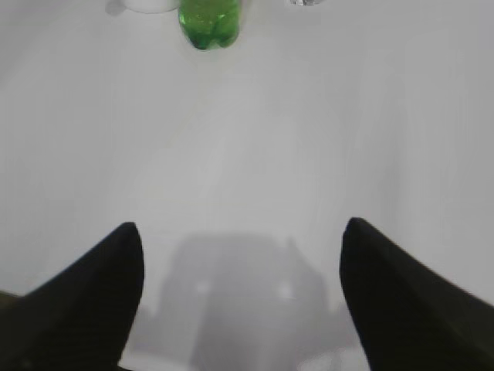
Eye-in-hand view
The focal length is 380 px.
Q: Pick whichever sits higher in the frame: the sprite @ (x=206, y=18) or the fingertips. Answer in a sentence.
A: The sprite @ (x=206, y=18) is higher in the frame.
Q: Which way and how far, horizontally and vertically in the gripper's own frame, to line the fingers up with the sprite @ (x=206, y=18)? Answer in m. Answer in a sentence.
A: Move 0.029 m left and 0.057 m up.
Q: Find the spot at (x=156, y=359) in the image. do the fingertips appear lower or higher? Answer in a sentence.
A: In the image, the fingertips appear higher than the spot at (x=156, y=359).
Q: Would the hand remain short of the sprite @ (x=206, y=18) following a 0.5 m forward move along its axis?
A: No.
